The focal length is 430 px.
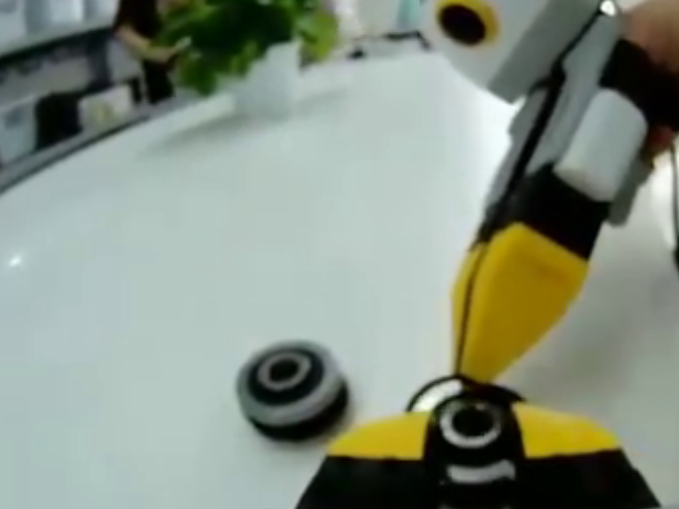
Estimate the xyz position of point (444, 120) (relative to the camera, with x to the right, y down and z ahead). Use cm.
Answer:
(13.4, -17.6, 53.6)

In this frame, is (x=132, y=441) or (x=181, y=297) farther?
(x=181, y=297)

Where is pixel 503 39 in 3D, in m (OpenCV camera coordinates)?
(0.062, -0.087, 0.149)

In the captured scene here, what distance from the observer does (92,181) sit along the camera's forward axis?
625mm

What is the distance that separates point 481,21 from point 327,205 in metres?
0.21

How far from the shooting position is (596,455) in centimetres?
7.2

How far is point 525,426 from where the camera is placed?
9.7 centimetres

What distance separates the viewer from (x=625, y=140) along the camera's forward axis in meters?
0.10

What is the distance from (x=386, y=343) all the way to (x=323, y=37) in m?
0.71

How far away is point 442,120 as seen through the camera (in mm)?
537

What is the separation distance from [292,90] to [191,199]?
0.44 metres

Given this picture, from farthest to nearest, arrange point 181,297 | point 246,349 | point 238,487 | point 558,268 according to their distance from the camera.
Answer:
point 181,297, point 246,349, point 238,487, point 558,268

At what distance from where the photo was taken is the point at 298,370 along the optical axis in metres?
0.16

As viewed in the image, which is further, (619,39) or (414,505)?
(619,39)

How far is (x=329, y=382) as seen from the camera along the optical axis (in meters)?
0.15

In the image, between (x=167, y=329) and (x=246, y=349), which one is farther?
(x=167, y=329)

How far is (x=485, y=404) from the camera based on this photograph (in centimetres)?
12.7

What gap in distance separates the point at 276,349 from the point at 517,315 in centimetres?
9.8

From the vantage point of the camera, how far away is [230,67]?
0.71 m

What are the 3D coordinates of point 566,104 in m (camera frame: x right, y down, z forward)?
(0.073, -0.050, 0.122)

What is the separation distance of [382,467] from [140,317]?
0.709 feet

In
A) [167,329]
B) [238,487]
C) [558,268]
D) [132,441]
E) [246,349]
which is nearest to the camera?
[558,268]

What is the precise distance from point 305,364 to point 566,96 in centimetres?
13.7
